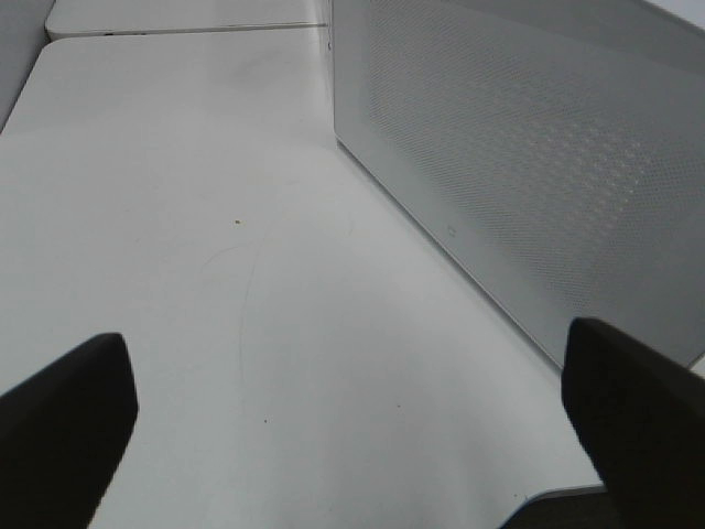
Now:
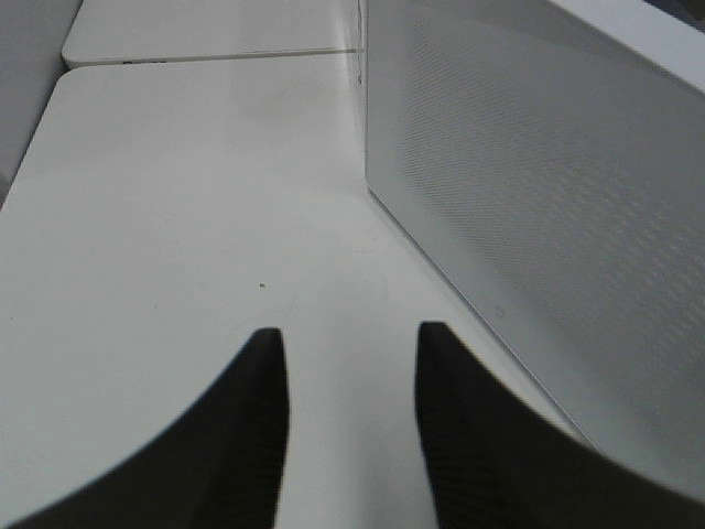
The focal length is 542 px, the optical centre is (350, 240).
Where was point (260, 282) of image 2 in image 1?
[235, 220]
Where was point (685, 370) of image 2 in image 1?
[600, 241]
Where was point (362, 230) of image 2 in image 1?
[331, 177]
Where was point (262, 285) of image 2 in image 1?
[237, 222]
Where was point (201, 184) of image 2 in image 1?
[179, 139]
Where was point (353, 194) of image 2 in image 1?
[322, 146]
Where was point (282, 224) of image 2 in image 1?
[256, 172]
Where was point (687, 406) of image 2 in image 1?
[605, 276]
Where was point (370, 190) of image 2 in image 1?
[339, 140]
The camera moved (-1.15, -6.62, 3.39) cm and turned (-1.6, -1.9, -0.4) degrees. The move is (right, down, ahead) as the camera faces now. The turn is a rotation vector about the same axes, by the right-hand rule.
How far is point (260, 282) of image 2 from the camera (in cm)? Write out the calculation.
In image 1: (235, 220)
Lens distortion: small
Corrected for the turn = (235, 220) rotated by (1.6, 1.9, 0.4) degrees = (254, 204)
Shift in y = 204 - 282 = -78 px
Pixels from centre = 204 - 240 = -36 px
Depth = (focal length * move down - pixels from centre * move ahead) / shift = (542 * (-6.62) - (-36) * 3.39) / (-78) = (-3588.04 - (-122.04)) / (-78) = -3466 / (-78) = 44.4 cm
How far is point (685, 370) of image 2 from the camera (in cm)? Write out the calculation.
In image 1: (600, 241)
Lens distortion: small
Corrected for the turn = (600, 241) rotated by (1.6, 1.9, 0.4) degrees = (622, 228)
Shift in y = 228 - 370 = -142 px
Pixels from centre = 228 - 240 = -12 px
Depth = (focal length * move down - pixels from centre * move ahead) / shift = (542 * (-6.62) - (-12) * 3.39) / (-142) = (-3588.04 - (-40.68)) / (-142) = -3547.36 / (-142) = 25.0 cm
